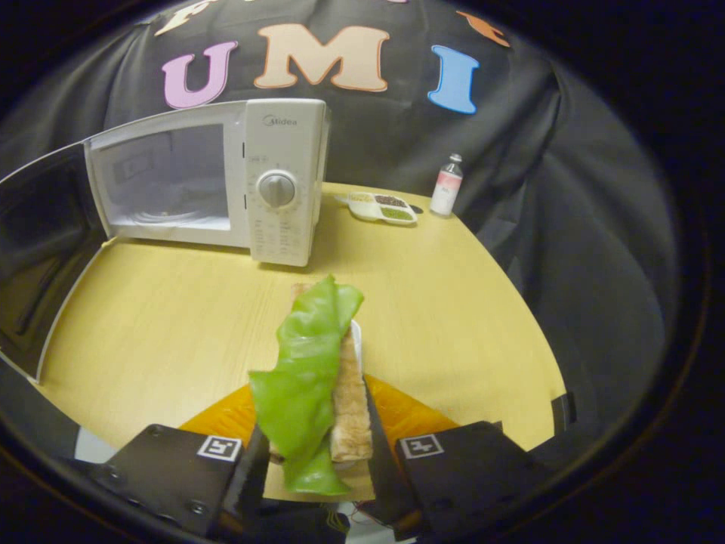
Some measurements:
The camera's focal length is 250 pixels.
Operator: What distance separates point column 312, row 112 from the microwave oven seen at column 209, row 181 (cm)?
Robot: ~20.9 cm.
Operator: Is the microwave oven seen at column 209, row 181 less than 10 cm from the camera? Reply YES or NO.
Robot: NO.
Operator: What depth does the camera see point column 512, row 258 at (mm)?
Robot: ~891 mm.
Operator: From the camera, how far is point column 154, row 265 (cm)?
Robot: ~28.9 cm.
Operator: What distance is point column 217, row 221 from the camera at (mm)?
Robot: ~333 mm.
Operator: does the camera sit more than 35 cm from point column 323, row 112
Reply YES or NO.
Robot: NO.
